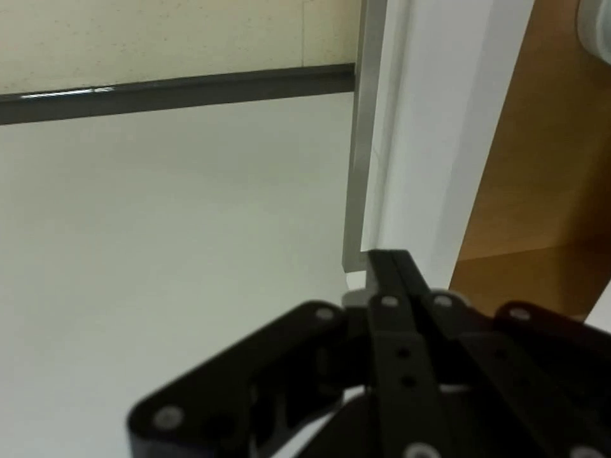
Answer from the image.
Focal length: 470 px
**The open wood-lined drawer located at (560, 178) — depth? Answer in millimetres. Answer in JSON.**
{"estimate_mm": 428}

**Does the gap between the lens and the spot at pixel (290, 227) exceed 300 mm? Answer in JSON.**
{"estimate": true}

**Based on this photo, what's the distance between the spot at pixel (529, 208) and the open wood-lined drawer located at (560, 178)? Answer in millimetres. Answer in JSON.**
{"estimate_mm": 38}

**Is the spot at pixel (529, 208) farther from the camera than the spot at pixel (296, 116)? Answer in JSON.**
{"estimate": false}

**Is the separation between the spot at pixel (98, 427) and the camera under 1000 mm? Answer in JSON.**
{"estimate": true}

**Would you say the spot at pixel (577, 287) sits under 200 mm away from the camera? Answer in JSON.**
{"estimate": false}

**In three-dimensional space, how far apart are the spot at pixel (577, 287) and the spot at pixel (98, 427)? Answer in millimetres. Answer in JSON.**
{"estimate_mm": 469}

